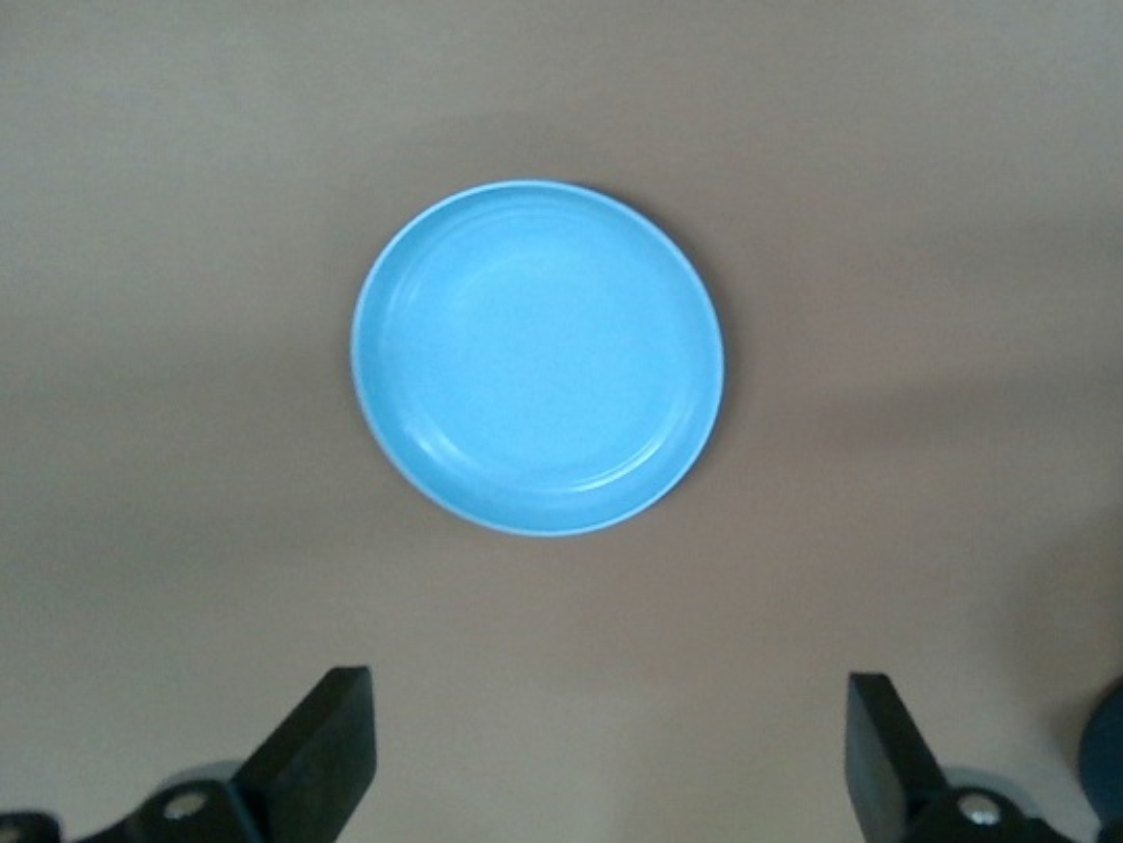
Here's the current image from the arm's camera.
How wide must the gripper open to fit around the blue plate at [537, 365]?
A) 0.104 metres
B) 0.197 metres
B)
